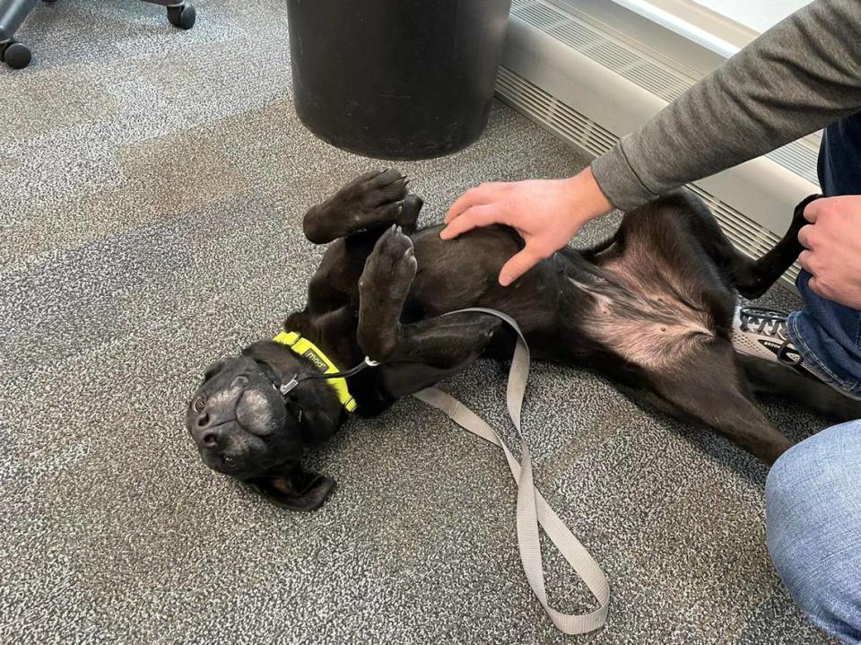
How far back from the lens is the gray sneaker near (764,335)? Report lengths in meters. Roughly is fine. Maybe 1.06 meters.
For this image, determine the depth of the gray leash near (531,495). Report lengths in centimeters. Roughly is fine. Close to 94 centimeters.
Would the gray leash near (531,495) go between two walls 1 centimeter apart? No.
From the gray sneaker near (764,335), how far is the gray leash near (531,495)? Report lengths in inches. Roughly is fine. Roughly 14 inches in a straight line.
